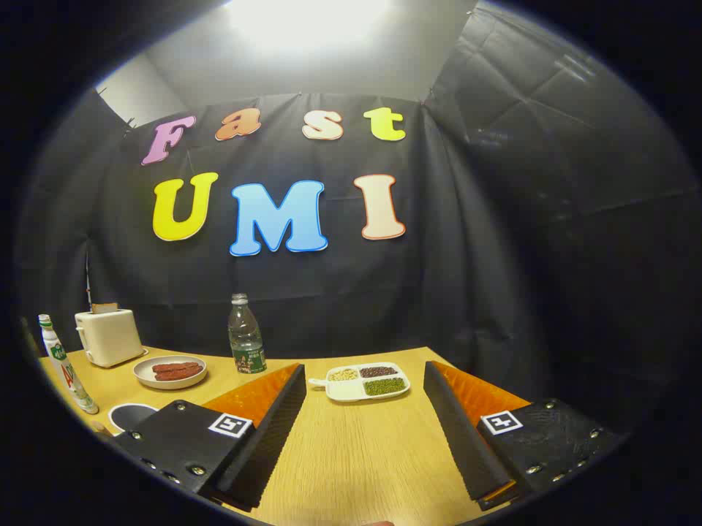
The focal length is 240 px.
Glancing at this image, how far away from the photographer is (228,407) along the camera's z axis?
0.255 ft

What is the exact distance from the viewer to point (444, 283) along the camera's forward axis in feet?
2.68

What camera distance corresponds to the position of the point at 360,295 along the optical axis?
2.703ft

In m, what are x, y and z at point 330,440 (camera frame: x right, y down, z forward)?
(-0.029, 0.236, 0.204)

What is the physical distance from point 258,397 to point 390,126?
119.6 cm

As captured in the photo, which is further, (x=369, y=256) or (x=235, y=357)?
(x=369, y=256)

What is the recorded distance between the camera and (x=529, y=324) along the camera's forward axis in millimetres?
589

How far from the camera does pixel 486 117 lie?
2.130 ft

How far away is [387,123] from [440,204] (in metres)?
0.54

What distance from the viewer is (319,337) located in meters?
0.77

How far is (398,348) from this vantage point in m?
0.82

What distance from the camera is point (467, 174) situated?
2.656ft

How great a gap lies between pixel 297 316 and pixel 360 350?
0.849 ft

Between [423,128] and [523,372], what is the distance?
48.93 inches

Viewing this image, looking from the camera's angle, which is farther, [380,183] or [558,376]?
[380,183]

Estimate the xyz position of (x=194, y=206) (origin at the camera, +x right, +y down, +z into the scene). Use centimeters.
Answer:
(-59.5, -24.9, 74.3)

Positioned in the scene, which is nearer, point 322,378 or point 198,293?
point 322,378

